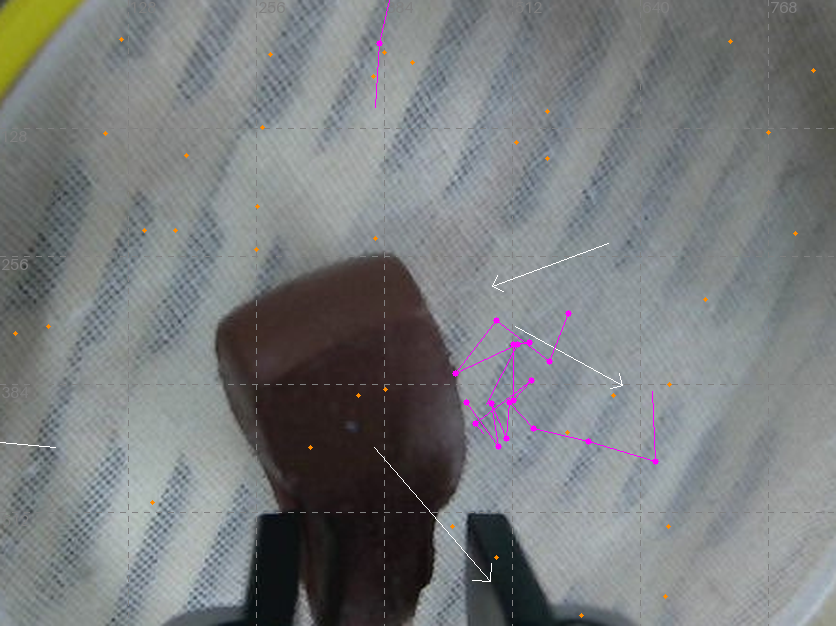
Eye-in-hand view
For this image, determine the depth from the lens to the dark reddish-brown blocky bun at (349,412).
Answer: 13.4 centimetres.
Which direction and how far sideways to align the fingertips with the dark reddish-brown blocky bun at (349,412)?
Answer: Left by 0.7 centimetres.
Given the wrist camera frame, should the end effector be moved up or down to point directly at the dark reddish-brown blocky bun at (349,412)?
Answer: Up.
